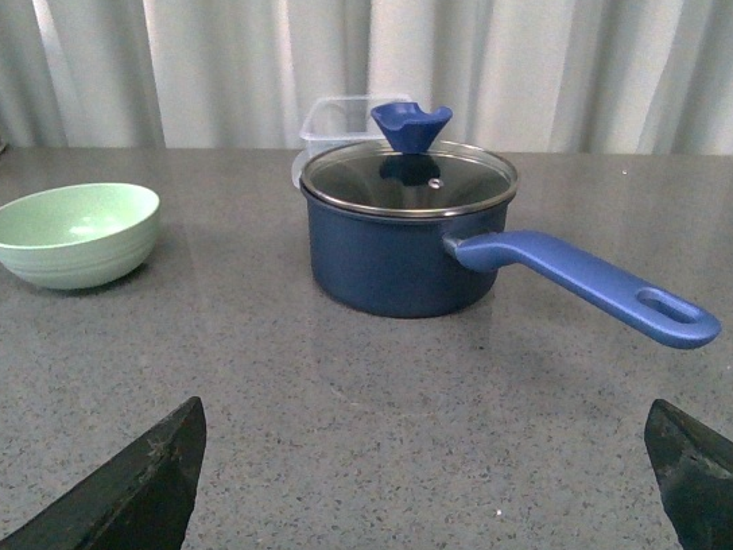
Q: From the camera, how far is pixel (x=174, y=291)? (in centimetres)
A: 43.6 cm
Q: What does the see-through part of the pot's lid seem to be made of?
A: It seems to be made of glass.
Q: How distant is the long handle at (x=586, y=285) from pixel (x=489, y=398)? (in centimetres)
A: 10.1 cm
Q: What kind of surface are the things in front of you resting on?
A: They are on a grey, speckled surface that looks like a stone countertop.
Q: Depth to pixel (x=283, y=31), please. (in centimetres)
A: 71.7 cm
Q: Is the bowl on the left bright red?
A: No, it's pale green.
Q: I'd like the distance from the camera to the long handle at (x=586, y=285). (in centimetres)
A: 25.9 cm
